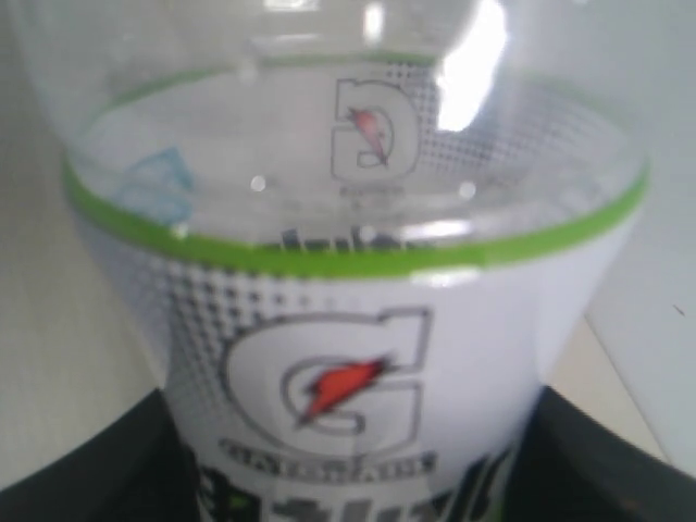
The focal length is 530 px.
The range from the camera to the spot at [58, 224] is 18.5 cm.
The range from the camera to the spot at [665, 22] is 22.8 cm.
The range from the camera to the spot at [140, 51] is 24.3 cm.
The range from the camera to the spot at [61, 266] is 17.9 cm.
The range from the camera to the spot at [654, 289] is 26.2 cm.
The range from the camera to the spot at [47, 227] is 18.3 cm.
